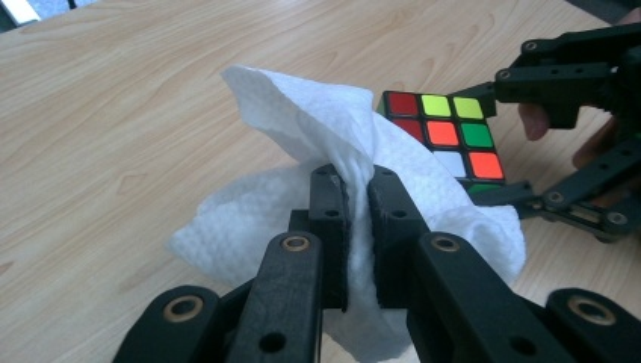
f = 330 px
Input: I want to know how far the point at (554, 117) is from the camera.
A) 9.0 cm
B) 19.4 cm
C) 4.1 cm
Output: B
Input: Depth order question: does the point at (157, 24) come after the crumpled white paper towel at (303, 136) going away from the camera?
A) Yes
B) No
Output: A
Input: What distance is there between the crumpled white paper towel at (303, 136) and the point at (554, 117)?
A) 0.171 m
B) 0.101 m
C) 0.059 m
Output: A
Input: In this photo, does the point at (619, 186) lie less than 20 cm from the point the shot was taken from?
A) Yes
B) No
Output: A
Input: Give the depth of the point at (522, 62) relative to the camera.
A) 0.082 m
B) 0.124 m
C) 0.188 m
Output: C
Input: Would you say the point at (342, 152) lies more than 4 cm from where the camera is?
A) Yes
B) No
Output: A
